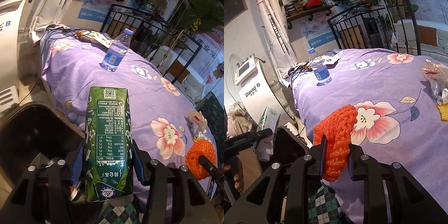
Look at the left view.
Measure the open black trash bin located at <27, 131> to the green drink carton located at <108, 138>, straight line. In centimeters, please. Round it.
30 cm

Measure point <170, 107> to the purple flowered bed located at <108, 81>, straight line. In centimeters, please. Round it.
30 cm

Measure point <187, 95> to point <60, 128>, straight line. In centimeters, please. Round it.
169 cm

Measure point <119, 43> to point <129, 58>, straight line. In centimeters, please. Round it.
33 cm

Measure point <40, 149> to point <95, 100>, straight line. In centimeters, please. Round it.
43 cm

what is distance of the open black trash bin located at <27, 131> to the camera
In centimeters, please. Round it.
25 cm

